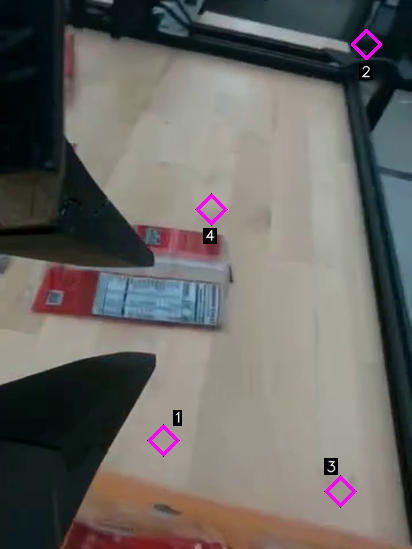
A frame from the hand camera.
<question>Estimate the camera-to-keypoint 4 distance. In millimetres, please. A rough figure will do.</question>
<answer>I'd say 412 millimetres.</answer>
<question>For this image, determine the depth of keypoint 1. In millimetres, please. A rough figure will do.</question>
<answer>Somewhere near 267 millimetres.</answer>
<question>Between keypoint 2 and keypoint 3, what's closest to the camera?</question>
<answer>I'd say keypoint 3.</answer>
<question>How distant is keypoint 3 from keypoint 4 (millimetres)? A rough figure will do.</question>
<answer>Approximately 286 millimetres.</answer>
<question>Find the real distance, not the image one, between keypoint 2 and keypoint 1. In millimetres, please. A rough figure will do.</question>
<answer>Best guess: 2981 millimetres.</answer>
